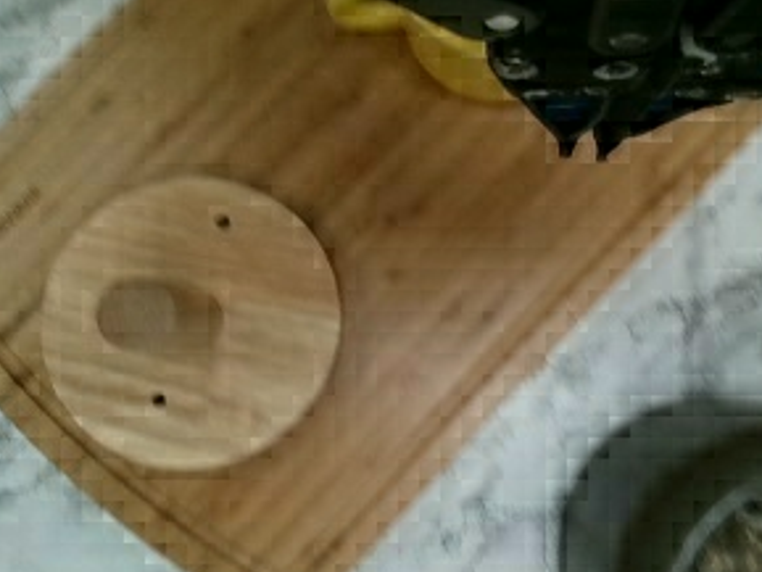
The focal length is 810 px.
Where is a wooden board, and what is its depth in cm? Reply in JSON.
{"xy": [481, 235], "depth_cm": 41.3}
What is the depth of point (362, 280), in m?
0.41
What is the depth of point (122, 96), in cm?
42.6
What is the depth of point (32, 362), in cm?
41.0
